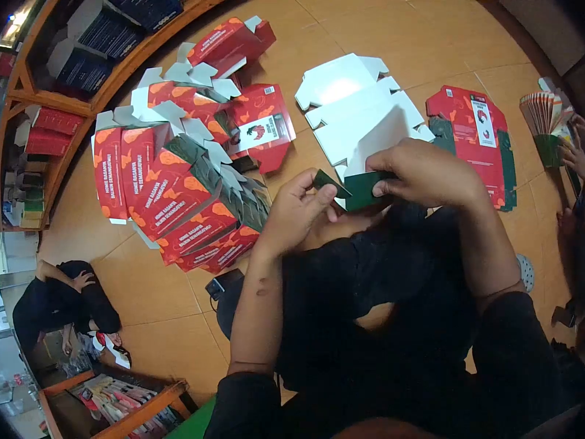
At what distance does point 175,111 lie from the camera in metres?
0.369

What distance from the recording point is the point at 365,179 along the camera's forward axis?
0.281m

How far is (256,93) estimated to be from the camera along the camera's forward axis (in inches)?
20.56

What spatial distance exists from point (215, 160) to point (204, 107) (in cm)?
11.6

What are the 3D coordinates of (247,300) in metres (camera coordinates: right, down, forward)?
(-0.066, 0.119, 0.312)

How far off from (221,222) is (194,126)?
20.5cm

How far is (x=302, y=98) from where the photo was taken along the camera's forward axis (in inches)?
22.41

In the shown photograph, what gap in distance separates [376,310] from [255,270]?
37.8cm

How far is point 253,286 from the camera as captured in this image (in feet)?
0.994

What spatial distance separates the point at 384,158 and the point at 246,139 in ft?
1.254

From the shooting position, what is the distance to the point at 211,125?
1.323 feet

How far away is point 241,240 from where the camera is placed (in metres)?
0.448

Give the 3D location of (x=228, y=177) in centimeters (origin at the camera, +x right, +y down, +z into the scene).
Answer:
(-14.0, -9.3, 47.5)

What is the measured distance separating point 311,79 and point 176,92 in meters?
0.382

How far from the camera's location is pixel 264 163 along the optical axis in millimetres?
535

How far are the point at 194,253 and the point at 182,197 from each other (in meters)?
0.137

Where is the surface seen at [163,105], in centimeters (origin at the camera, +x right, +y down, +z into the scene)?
(-26.7, -23.9, 36.6)

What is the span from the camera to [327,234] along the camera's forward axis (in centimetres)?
56.0
